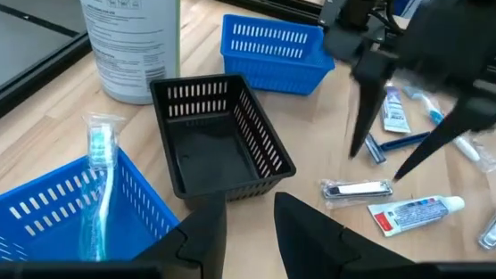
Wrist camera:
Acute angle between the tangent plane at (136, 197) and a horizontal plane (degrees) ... 81
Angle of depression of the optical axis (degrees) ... 46
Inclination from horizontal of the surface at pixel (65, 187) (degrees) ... 81
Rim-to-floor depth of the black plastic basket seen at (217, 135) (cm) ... 4.9
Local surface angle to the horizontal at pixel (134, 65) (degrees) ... 90
